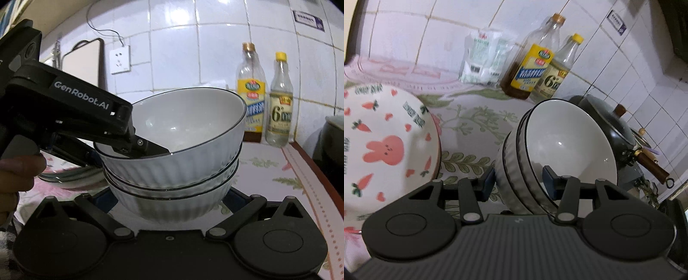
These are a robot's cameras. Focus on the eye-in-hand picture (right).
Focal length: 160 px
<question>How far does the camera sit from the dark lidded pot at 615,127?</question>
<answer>39.6cm</answer>
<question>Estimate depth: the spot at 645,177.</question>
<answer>77.4cm</answer>
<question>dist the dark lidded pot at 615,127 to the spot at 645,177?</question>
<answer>74.2cm</answer>
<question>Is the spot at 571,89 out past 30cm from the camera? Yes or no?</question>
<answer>yes</answer>
